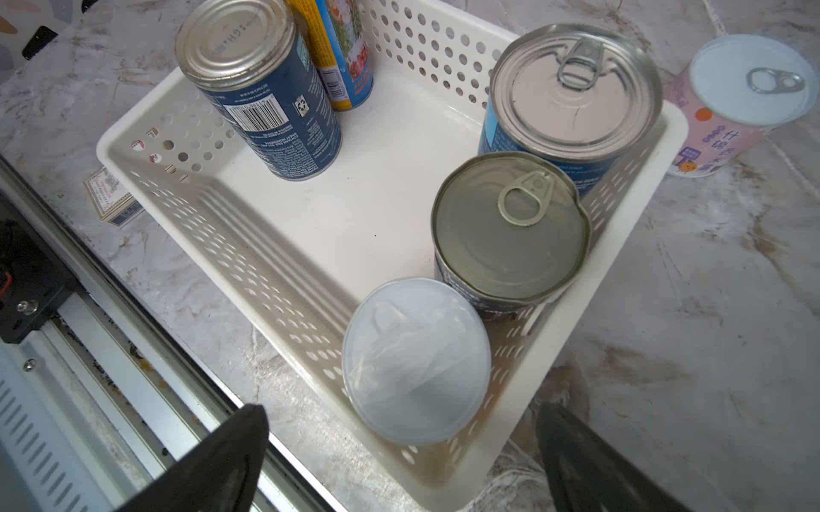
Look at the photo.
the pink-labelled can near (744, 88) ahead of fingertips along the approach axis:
16.7 centimetres
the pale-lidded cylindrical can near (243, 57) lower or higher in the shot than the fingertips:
higher
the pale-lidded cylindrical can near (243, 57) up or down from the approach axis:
up
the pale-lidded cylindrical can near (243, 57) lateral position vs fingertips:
10.8 centimetres to the left
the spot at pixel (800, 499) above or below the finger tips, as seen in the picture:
below
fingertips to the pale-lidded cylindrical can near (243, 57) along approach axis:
16.0 centimetres
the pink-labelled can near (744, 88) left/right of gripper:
right
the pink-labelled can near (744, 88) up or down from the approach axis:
up
